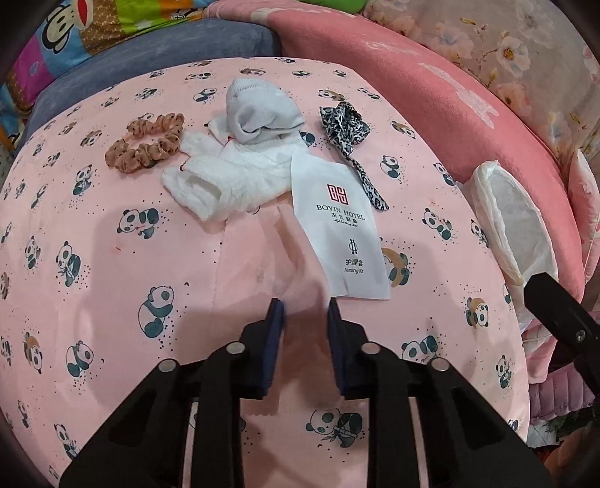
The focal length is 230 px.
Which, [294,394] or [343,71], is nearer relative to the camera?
[294,394]

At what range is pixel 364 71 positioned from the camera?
0.36 meters

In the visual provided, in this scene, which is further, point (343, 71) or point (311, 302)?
point (343, 71)

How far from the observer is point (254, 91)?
13.8 cm

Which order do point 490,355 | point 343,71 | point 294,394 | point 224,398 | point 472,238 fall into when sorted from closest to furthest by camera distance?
point 224,398
point 294,394
point 490,355
point 472,238
point 343,71

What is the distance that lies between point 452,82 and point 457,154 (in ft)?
0.73

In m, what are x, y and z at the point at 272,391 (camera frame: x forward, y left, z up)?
(0.107, 0.018, -0.079)

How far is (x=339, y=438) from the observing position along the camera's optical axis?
0.326 ft

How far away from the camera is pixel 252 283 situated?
13.0 centimetres

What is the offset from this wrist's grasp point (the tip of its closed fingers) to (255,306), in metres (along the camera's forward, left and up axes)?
(-0.006, 0.028, 0.001)

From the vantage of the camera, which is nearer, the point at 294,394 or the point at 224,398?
the point at 224,398

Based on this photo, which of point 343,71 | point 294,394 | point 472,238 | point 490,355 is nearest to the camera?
point 294,394

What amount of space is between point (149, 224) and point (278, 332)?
11.3cm

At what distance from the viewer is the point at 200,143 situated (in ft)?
0.53

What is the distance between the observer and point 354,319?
0.13 meters

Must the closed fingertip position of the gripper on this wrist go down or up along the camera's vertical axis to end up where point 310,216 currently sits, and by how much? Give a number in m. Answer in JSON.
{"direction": "up", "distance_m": 0.053}

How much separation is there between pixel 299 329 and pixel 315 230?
2.26 inches

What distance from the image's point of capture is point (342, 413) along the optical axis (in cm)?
10.7

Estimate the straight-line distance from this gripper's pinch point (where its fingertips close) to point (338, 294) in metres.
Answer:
0.02

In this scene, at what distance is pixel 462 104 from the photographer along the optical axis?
0.29 meters

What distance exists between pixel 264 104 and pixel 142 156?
0.10 meters

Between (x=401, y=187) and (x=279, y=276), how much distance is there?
0.14 meters

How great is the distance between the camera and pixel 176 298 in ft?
0.38

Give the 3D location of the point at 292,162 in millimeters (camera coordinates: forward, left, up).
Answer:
(156, 9, 59)

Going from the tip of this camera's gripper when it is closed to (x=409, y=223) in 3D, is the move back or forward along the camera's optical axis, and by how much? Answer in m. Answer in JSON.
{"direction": "forward", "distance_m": 0.045}

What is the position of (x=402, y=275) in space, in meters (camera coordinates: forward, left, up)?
(0.153, -0.069, -0.021)

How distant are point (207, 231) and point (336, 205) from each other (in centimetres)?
8.5
